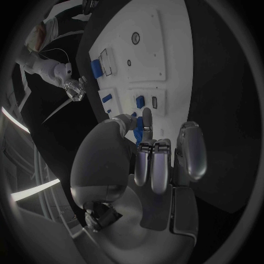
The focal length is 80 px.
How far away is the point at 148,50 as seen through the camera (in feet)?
0.356

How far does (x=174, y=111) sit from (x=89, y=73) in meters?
0.438

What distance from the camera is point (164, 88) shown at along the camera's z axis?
0.139 meters

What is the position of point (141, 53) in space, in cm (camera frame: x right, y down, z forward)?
(1.6, -13.0, 12.1)

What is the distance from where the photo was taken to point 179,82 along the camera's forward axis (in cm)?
11.1

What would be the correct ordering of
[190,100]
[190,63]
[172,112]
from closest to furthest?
[190,63] < [190,100] < [172,112]

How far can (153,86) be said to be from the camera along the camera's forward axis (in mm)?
154

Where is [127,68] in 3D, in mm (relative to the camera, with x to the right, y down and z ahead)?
(-14, -129, 162)

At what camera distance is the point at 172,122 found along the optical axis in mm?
167

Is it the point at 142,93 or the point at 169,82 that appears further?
the point at 142,93

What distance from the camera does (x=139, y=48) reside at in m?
0.116

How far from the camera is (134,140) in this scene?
1.038ft

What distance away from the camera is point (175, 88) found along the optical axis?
122 millimetres

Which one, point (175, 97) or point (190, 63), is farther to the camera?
point (175, 97)

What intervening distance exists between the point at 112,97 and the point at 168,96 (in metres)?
0.199

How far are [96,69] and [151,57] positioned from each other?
217 millimetres

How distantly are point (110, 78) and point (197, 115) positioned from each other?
0.273 m
